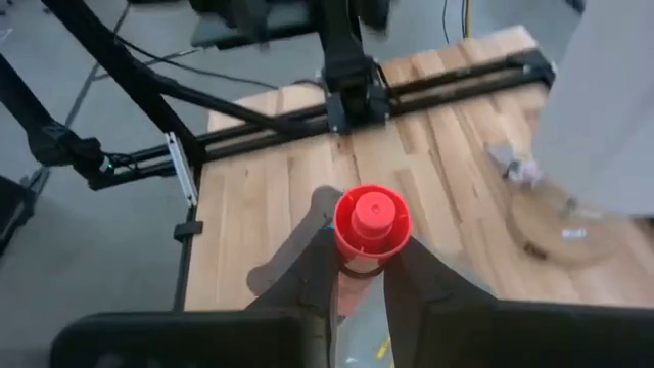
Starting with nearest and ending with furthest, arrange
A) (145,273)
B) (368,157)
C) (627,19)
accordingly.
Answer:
(627,19) → (368,157) → (145,273)

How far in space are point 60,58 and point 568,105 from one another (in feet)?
13.463

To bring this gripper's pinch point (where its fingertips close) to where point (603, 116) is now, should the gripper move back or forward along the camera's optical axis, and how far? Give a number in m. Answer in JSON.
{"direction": "forward", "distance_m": 0.156}

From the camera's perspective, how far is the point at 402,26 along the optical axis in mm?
2222

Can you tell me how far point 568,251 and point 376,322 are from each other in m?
0.277

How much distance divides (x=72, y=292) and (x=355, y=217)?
2.055 m

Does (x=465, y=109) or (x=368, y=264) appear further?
(x=465, y=109)

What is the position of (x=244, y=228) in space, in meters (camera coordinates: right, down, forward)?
(-0.148, 0.079, 0.619)

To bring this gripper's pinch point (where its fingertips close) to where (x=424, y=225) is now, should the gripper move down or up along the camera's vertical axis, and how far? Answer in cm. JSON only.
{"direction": "down", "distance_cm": 4.5}

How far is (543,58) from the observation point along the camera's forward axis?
65.4cm

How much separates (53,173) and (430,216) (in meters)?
2.588

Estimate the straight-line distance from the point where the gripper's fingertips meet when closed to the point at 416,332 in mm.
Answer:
44

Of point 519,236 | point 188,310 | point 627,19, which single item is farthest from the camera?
point 188,310

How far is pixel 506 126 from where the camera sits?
611 mm

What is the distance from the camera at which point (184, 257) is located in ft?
2.015

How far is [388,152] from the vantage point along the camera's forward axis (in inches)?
25.17

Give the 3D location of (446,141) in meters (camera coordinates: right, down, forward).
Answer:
(0.229, -0.084, 0.622)

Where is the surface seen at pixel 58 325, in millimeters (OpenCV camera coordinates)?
(-1245, 654, 1540)

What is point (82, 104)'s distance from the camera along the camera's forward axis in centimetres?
257.1

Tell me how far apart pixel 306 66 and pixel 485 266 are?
76.71 inches

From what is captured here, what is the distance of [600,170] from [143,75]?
2.062 feet

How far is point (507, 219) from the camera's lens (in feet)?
1.673

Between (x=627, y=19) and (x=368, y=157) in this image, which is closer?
(x=627, y=19)

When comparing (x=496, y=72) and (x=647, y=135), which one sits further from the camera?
(x=496, y=72)

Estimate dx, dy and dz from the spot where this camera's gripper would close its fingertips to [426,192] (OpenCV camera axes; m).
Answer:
(0.167, -0.007, 0.464)

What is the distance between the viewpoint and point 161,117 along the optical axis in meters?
0.616

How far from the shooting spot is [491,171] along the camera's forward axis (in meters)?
0.567
